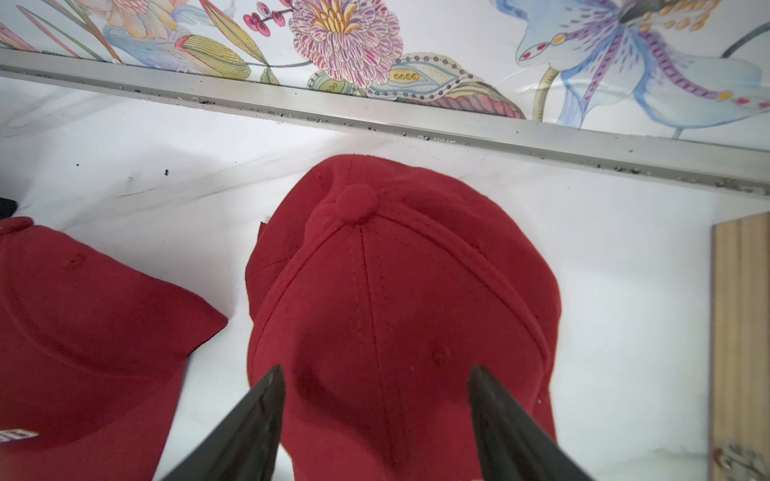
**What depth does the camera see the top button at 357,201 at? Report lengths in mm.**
~100 millimeters

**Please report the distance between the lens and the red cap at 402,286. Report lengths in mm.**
~96 millimeters

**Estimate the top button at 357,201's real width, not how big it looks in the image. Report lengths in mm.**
~16 millimeters

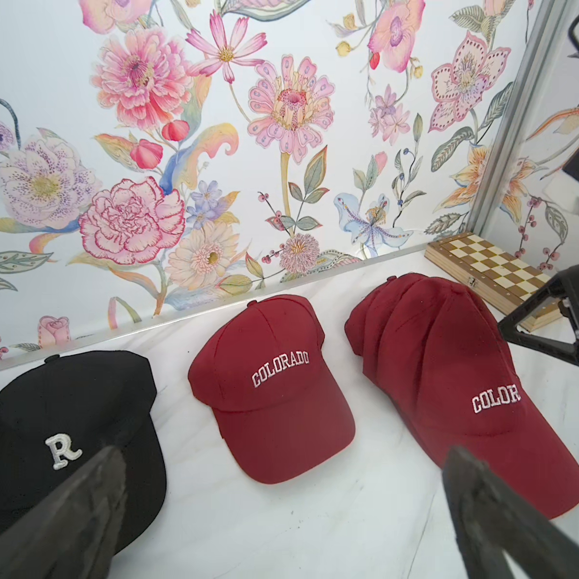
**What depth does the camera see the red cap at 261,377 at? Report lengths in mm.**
~387 millimeters

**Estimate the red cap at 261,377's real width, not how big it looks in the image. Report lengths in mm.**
~151 millimeters

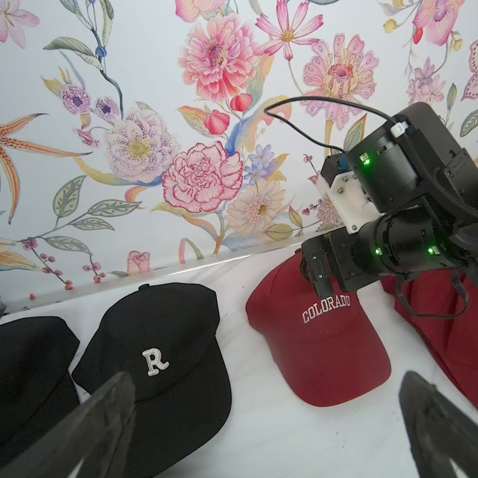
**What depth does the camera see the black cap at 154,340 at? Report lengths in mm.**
~348 millimeters

